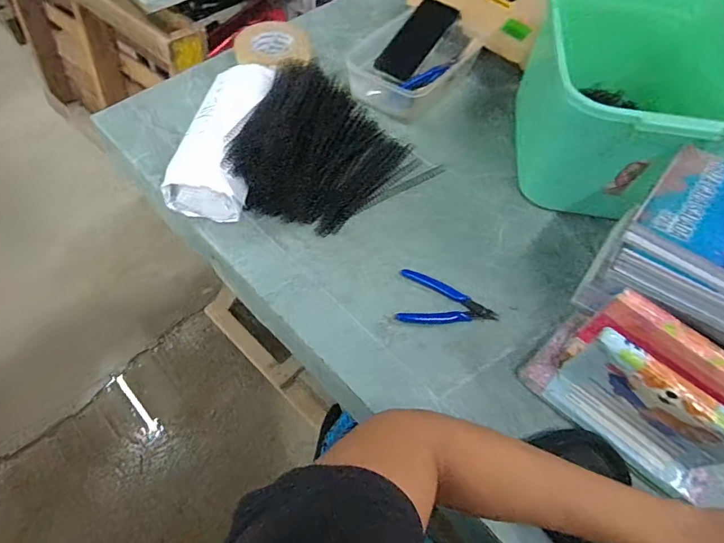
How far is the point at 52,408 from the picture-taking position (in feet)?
5.29

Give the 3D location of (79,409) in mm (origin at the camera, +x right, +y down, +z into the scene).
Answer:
(-828, 405, 1260)

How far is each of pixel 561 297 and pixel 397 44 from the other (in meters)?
0.52

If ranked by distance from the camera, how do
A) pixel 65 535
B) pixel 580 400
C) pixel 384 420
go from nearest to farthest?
pixel 384 420
pixel 580 400
pixel 65 535

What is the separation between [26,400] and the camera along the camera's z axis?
166.3cm

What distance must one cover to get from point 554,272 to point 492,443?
329 millimetres

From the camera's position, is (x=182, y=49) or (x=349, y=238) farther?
(x=182, y=49)

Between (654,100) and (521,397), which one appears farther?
(654,100)

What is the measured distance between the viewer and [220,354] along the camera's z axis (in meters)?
1.42

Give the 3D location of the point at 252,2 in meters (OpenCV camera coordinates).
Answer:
(-0.427, -1.039, 1.706)

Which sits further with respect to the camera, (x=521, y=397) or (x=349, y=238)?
(x=349, y=238)

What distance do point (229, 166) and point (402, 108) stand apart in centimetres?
33.7

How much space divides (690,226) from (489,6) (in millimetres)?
611

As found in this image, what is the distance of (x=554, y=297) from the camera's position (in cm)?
60.0

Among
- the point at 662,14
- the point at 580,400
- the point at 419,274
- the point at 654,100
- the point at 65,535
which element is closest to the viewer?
the point at 580,400

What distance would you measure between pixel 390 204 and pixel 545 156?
22.3 centimetres

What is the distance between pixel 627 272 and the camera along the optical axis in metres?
0.48

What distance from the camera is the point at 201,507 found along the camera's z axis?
123.5 centimetres

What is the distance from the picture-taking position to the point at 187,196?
589 millimetres

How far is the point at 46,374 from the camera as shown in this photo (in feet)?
5.35

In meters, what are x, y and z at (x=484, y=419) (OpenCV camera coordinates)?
(0.134, 0.163, 0.507)

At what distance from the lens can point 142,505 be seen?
47.86 inches

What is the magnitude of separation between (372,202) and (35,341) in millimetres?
1653
